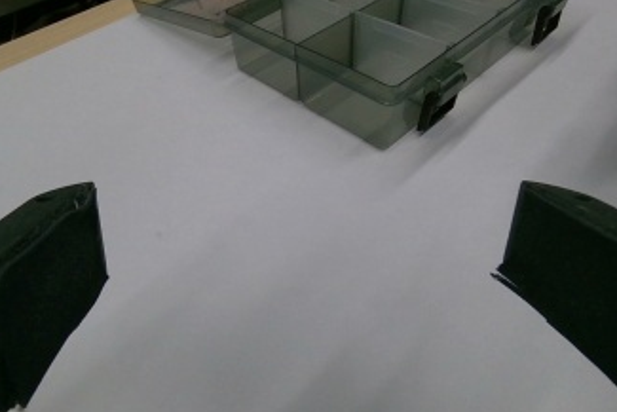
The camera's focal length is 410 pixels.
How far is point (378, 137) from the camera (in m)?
0.216
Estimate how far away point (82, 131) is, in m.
0.256
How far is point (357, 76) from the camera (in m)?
0.198
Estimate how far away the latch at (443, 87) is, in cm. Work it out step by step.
Real size ≈ 3.8 cm
Opposite edges: (419, 131), (457, 63)
Size in the image = √((457 - 419)² + (131 - 63)²) = 78 px
Distance from the camera = focal length × real size / size in the image = 410 × 3.8 / 78 = 20.0 cm
